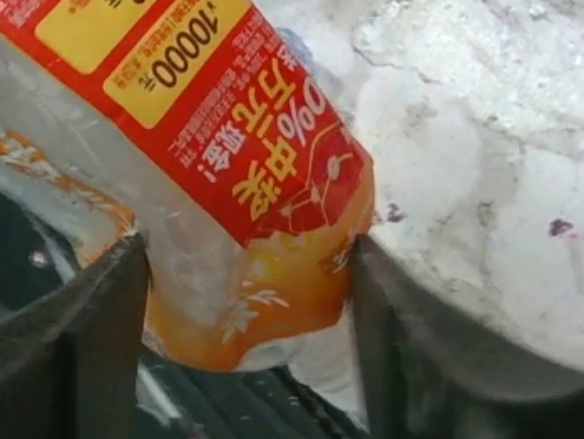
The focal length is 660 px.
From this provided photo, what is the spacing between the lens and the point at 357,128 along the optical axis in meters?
0.352

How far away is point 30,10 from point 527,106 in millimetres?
255

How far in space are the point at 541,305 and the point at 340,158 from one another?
0.203 meters

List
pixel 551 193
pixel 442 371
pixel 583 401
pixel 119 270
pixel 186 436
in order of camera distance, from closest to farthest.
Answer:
pixel 583 401 < pixel 442 371 < pixel 119 270 < pixel 551 193 < pixel 186 436

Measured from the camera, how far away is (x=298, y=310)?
0.484ft

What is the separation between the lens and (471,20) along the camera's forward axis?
0.328 m

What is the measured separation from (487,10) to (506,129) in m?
0.062

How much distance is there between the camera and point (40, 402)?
0.080 meters

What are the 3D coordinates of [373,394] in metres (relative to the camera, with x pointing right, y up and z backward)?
(0.013, -0.027, -0.107)

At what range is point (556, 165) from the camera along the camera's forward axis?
1.007 feet

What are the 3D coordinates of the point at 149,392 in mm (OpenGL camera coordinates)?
(-85, -103, -400)

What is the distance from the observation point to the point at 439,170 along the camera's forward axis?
0.331 metres

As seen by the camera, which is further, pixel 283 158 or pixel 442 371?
pixel 283 158

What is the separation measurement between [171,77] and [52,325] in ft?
0.171

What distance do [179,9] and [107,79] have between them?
19mm

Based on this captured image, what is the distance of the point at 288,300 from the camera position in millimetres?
145

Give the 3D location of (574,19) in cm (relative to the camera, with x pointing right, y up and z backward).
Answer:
(13.4, 9.5, -30.6)

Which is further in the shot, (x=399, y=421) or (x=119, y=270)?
(x=119, y=270)

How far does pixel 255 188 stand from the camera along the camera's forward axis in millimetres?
131

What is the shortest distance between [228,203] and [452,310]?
5.0 centimetres

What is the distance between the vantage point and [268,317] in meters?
0.147

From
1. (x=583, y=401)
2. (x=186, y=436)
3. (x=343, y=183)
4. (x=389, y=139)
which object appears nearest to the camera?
(x=583, y=401)

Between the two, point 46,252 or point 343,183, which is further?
point 46,252
